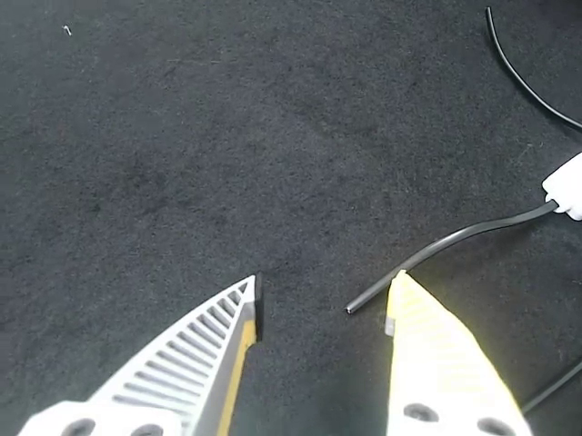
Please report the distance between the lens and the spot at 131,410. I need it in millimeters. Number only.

76

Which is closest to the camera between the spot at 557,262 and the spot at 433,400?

spot at 433,400

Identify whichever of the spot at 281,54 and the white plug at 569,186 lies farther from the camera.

spot at 281,54

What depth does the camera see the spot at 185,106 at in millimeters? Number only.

246

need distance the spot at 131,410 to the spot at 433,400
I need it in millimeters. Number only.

55

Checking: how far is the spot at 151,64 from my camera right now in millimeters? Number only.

259

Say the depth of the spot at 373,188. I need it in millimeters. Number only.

226

